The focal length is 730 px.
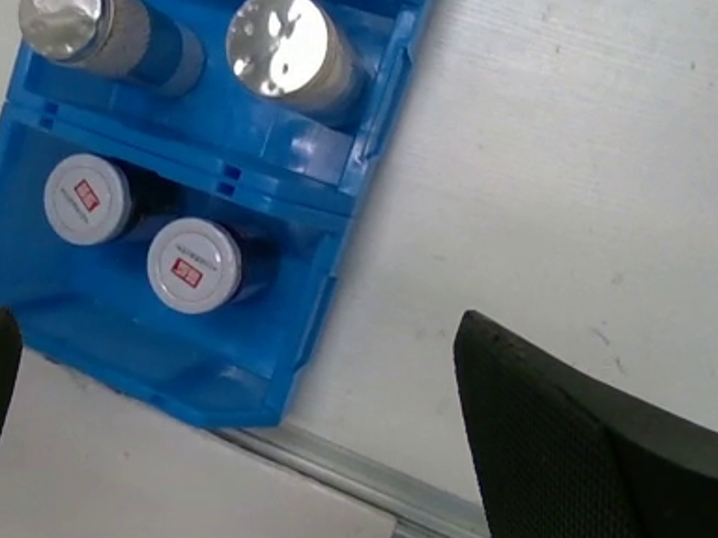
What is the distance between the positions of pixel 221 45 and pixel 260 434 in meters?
0.297

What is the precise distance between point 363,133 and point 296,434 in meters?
0.231

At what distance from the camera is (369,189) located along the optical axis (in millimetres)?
531

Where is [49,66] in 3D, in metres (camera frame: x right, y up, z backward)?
(-0.211, 0.139, -0.473)

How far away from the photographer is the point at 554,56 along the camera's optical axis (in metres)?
0.502

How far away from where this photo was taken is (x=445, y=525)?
1.758 feet

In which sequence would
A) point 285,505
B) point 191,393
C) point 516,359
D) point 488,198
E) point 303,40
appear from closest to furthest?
point 516,359 → point 303,40 → point 191,393 → point 488,198 → point 285,505

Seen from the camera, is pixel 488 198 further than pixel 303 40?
Yes

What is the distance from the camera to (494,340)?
0.129m

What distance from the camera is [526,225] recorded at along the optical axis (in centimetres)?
51.3

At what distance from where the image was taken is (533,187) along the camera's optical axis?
51.0cm

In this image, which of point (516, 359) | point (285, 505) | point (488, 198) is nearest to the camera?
point (516, 359)

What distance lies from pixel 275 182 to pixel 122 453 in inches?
11.42

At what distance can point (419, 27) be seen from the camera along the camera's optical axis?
0.473 metres

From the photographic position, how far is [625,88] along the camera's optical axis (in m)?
0.495

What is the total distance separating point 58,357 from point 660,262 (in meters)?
0.399

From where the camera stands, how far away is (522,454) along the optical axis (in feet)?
0.374

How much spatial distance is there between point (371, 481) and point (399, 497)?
23 millimetres

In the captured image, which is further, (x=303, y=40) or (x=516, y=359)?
(x=303, y=40)

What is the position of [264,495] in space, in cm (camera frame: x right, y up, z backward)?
(-7.3, -17.3, -55.9)

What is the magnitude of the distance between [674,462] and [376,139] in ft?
1.377

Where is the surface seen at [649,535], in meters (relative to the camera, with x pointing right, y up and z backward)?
(0.029, -0.027, -0.078)

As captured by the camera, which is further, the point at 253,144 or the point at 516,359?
the point at 253,144
